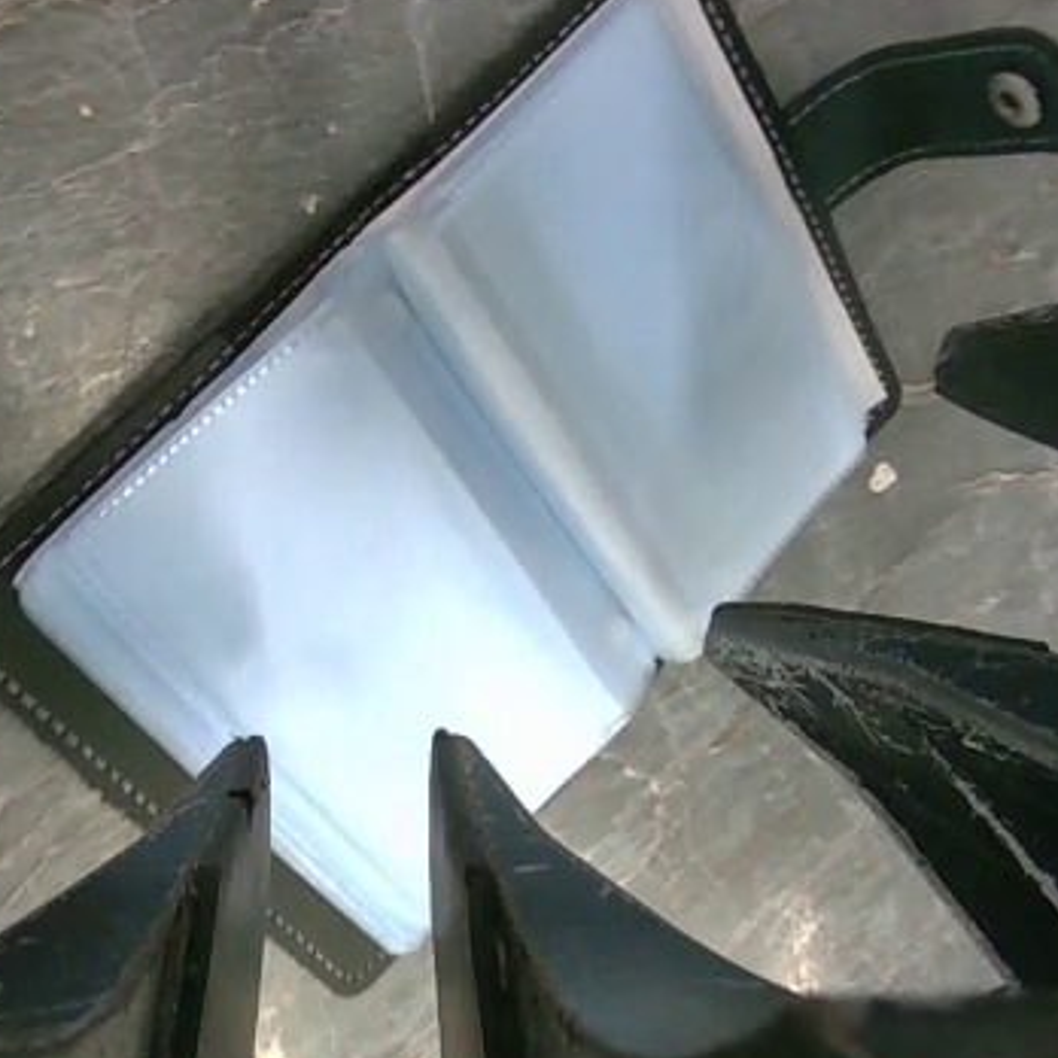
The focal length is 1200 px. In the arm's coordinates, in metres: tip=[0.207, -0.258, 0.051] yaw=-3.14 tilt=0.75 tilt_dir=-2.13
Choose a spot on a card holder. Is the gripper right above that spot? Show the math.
Card holder: pixel (460, 484)
Going straight down, the gripper lands at: (241, 694)
Offset right in the image ≈ 0.037 m
Offset up in the image ≈ 0.030 m
Image right, in the arm's axes = (cos(yaw), sin(yaw)) = (cos(-3.14), sin(-3.14)) = (-1.000, -0.002)
Image up, in the arm's axes = (-sin(yaw), cos(yaw)) = (0.002, -1.000)
Move = offset right * image right + offset up * image up = 0.037 * (-1.000, -0.002) + 0.030 * (0.002, -1.000) = (-0.037, -0.030) m
New position = tip + move = (0.207, -0.258) + (-0.037, -0.030) = (0.170, -0.288) m
Length of the move = sqrt((-0.037)^2 + (-0.030)^2) = 0.048 m
Lined up (within 0.02 m)? 0.048 >= 0.02, so no
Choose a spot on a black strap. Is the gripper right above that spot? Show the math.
Black strap: pixel (974, 95)
Going straight down, the gripper lands at: (241, 694)
Offset right in the image ≈ 0.114 m
Offset up in the image ≈ 0.090 m
Image right, in the arm's axes = (cos(yaw), sin(yaw)) = (cos(-3.14), sin(-3.14)) = (-1.000, -0.002)
Image up, in the arm's axes = (-sin(yaw), cos(yaw)) = (0.002, -1.000)
Move = offset right * image right + offset up * image up = 0.114 * (-1.000, -0.002) + 0.090 * (0.002, -1.000) = (-0.114, -0.090) m
New position = tip + move = (0.207, -0.258) + (-0.114, -0.090) = (0.093, -0.348) m
Length of the move = sqrt((-0.114)^2 + (-0.090)^2) = 0.145 m
Lined up (within 0.02 m)? 0.145 >= 0.02, so no
